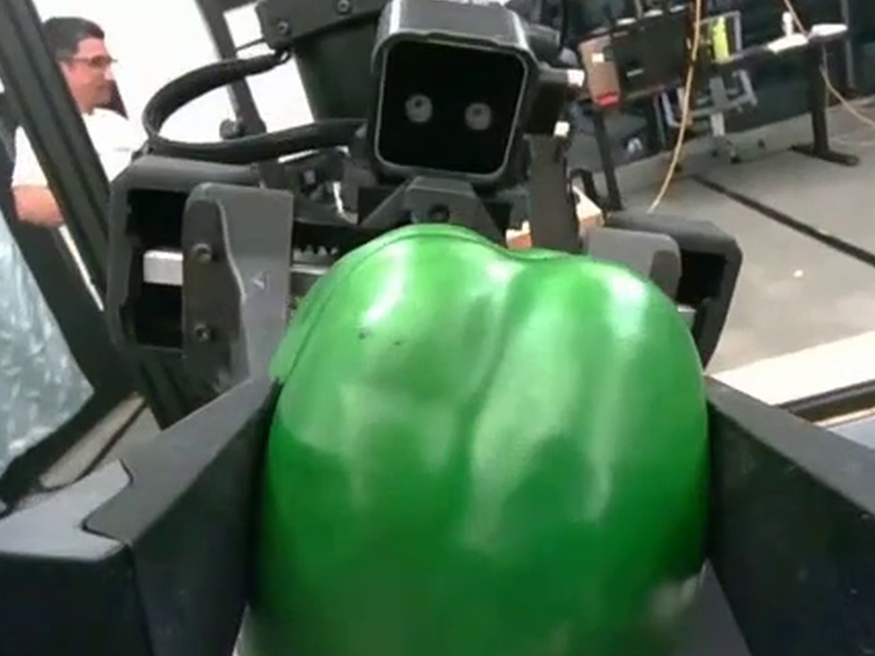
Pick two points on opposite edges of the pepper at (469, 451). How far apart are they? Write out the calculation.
Real size ≈ 5.8 cm
Edge pixels: (268, 445), (708, 459)
Apparent size = √((708 - 268)² + (459 - 445)²) = 440 px
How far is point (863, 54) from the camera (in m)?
4.717
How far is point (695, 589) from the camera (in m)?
0.092
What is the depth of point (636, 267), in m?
0.176
